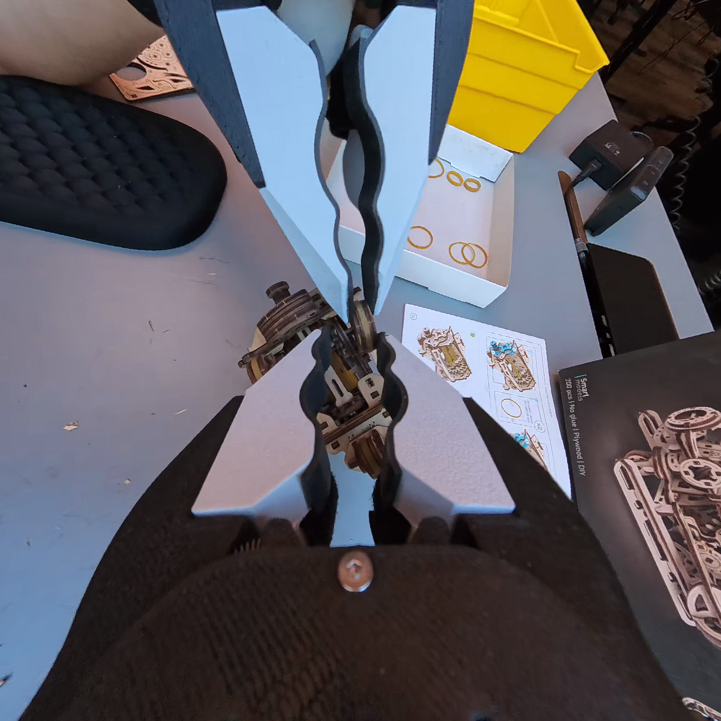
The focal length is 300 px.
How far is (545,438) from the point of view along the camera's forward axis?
24.4 cm

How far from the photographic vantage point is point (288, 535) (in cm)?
5.8

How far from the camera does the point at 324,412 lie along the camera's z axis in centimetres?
16.4

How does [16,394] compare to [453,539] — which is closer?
[453,539]

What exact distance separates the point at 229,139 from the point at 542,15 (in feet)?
1.711

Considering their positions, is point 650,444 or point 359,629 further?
point 650,444

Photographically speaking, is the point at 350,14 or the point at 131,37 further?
the point at 131,37

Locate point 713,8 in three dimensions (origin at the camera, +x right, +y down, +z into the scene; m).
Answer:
(1.566, -1.563, 1.342)

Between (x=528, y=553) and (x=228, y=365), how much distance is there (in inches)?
7.87

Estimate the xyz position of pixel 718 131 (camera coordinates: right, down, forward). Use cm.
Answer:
(184.2, -117.9, 155.8)

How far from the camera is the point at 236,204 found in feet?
0.849

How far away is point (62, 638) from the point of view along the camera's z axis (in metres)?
0.146

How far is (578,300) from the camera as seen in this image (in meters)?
0.320

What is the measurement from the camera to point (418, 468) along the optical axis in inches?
2.82

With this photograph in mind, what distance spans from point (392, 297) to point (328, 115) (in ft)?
0.485

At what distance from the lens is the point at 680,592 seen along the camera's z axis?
0.554 ft

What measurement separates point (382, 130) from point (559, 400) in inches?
10.24

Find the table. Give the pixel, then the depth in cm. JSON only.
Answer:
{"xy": [117, 370], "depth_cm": 19.3}
